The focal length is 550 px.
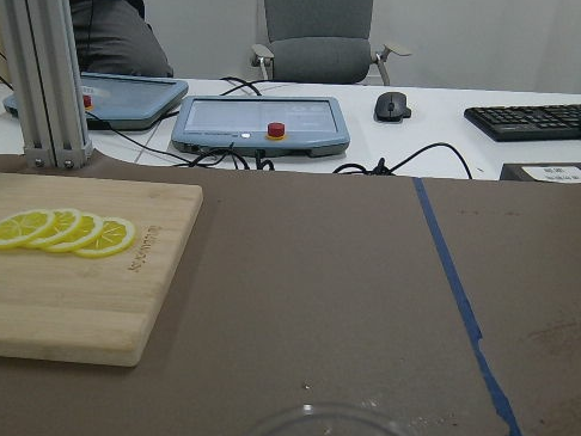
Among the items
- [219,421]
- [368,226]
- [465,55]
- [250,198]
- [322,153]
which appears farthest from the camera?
[465,55]

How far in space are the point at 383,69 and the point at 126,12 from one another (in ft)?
3.668

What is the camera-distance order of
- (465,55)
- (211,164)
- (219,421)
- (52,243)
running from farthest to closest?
(465,55) → (211,164) → (52,243) → (219,421)

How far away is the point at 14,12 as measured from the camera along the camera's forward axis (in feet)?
1.717

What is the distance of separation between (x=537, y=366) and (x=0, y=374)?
36.3cm

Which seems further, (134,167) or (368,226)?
(134,167)

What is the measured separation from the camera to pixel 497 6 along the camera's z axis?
238.0 cm

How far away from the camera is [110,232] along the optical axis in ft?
1.537

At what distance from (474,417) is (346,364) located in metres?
0.087

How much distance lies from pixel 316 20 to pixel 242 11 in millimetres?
375

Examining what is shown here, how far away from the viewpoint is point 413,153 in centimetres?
96.0

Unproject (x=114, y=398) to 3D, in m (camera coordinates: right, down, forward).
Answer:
(-0.111, 0.114, 0.342)

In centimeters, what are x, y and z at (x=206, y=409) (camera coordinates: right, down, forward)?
(-5.2, 11.9, 33.9)

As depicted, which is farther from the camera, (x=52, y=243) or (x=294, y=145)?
(x=294, y=145)

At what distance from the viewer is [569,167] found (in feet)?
2.522

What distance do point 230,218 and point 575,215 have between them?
1.167 feet

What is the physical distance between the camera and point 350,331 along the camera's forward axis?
40.8 centimetres

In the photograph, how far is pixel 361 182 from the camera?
0.622 meters

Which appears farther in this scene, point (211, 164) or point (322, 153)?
point (322, 153)

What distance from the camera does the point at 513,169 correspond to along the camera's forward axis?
75.5 cm

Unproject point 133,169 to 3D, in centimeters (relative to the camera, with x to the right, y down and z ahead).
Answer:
(-17.4, -5.4, 61.1)

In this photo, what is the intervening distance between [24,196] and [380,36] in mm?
2163

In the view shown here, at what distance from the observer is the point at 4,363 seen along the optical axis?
362 millimetres
